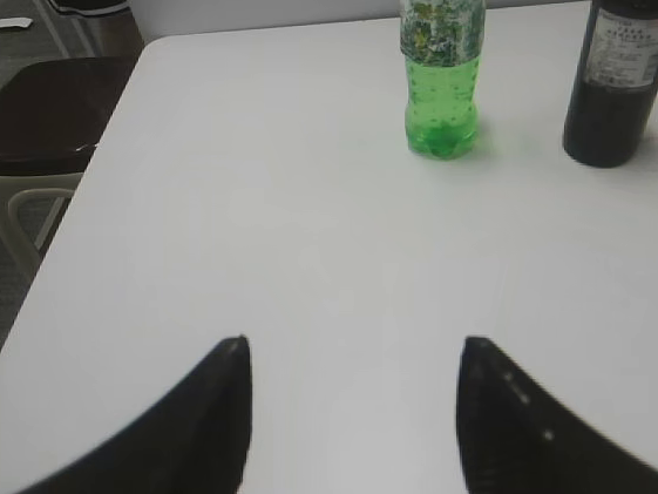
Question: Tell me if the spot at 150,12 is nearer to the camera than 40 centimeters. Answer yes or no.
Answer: no

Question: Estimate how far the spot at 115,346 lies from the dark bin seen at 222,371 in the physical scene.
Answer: not found

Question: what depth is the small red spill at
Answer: can't see any small red spill

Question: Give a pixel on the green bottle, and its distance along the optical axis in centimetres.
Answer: 442,62, 38.2 centimeters

